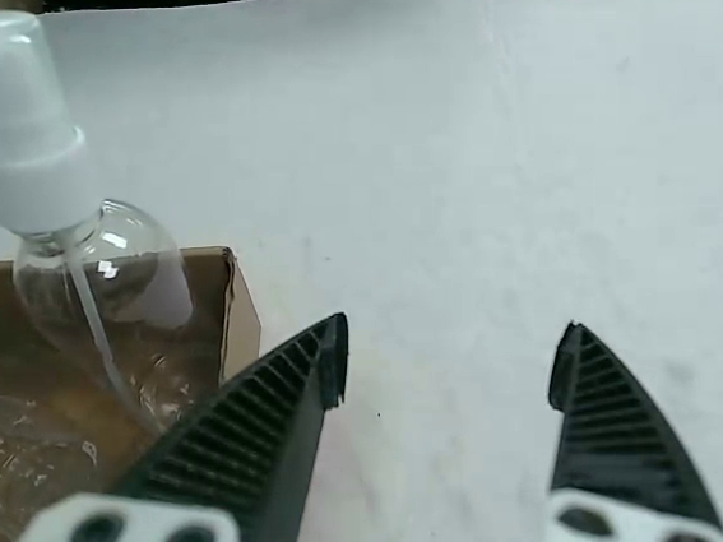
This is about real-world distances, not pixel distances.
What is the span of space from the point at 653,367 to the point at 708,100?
18.0 cm

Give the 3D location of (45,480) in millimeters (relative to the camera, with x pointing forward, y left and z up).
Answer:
(208, 112, -74)

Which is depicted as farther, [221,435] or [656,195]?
[656,195]

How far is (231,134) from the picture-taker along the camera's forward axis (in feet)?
1.066

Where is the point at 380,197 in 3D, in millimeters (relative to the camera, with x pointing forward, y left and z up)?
(286, -10, 37)

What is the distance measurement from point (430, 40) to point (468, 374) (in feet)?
0.769

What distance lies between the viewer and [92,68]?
37.7 centimetres

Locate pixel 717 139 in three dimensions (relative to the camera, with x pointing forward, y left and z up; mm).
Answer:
(292, -184, 68)

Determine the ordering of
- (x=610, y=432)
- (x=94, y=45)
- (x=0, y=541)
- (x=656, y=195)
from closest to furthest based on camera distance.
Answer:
(x=610, y=432) → (x=0, y=541) → (x=656, y=195) → (x=94, y=45)

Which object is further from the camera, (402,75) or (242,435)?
(402,75)

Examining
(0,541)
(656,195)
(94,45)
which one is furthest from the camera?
(94,45)

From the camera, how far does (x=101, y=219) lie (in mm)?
143

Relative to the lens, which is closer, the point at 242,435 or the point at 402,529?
the point at 242,435

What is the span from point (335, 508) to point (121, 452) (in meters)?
0.081

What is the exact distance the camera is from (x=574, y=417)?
0.101m

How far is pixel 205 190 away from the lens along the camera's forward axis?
299 mm

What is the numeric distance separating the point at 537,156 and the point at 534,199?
32 millimetres

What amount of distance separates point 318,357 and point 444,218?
6.44 inches

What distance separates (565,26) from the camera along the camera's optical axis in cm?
36.4

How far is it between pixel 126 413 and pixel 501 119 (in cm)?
23.5

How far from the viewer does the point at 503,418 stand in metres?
0.216

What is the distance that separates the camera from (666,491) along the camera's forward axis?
0.266ft

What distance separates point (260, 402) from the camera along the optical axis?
0.106 meters
